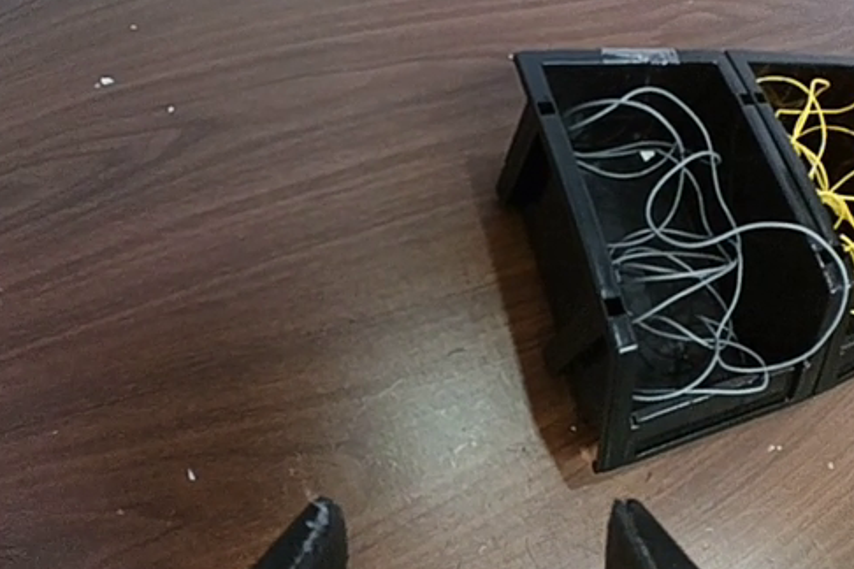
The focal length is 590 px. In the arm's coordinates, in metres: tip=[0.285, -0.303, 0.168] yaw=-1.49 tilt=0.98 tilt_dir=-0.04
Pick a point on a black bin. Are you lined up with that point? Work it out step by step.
Black bin: at (578, 209)
Where the gripper would land if lowered straight down: (413, 538)
Offset right in the image ≈ 0.053 m
Offset up in the image ≈ 0.116 m
Image right, in the arm's axes = (cos(yaw), sin(yaw)) = (cos(-1.49), sin(-1.49)) = (0.081, -0.997)
Image up, in the arm's axes = (-sin(yaw), cos(yaw)) = (0.997, 0.081)
Move = offset right × image right + offset up × image up = 0.053 × (0.081, -0.997) + 0.116 × (0.997, 0.081) = (0.120, -0.043) m
Target = tip + move = (0.285, -0.303) + (0.120, -0.043) = (0.405, -0.346) m
Length of the move = √(0.120² + (-0.043)²) = 0.127 m
Lined up (within 0.02 m)? 0.127 ≥ 0.02, so no
